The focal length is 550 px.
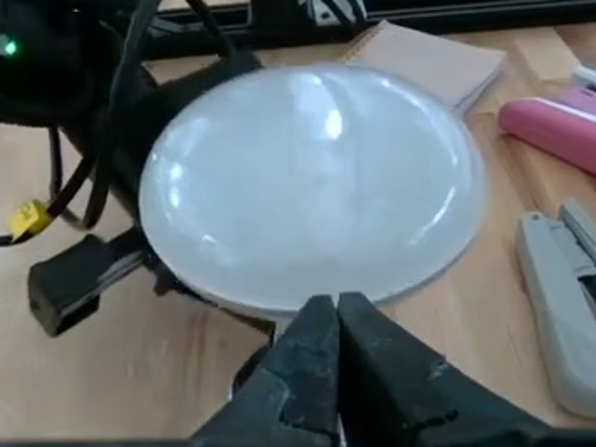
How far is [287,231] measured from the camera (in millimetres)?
143

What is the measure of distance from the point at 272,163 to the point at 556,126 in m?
0.293

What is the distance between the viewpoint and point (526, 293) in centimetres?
31.0

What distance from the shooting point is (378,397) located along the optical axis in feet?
0.237

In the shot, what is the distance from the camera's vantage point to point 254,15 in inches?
20.99

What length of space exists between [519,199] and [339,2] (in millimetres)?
271

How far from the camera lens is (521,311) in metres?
0.302

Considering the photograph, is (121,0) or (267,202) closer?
(267,202)

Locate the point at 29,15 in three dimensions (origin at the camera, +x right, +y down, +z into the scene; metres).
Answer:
(-0.107, -0.082, 0.214)

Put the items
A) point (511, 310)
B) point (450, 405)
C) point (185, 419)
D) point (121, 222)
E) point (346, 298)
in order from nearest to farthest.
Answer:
1. point (450, 405)
2. point (346, 298)
3. point (185, 419)
4. point (511, 310)
5. point (121, 222)

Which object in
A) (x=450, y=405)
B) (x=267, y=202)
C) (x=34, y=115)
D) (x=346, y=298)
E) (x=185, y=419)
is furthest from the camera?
(x=185, y=419)

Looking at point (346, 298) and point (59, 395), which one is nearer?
point (346, 298)

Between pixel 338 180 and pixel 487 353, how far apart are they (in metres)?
0.178

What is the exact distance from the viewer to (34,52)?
0.702ft

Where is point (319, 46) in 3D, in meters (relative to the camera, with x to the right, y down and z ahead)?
(0.021, -0.172, 0.532)

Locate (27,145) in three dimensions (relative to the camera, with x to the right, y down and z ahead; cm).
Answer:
(-22.6, -6.5, 45.0)

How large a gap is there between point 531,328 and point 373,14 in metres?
0.364

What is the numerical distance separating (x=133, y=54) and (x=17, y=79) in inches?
1.85

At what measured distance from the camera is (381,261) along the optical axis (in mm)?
141

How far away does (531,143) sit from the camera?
1.313 ft

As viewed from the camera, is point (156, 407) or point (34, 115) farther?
point (156, 407)

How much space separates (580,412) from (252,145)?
0.203 metres

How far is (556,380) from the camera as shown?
0.258 meters
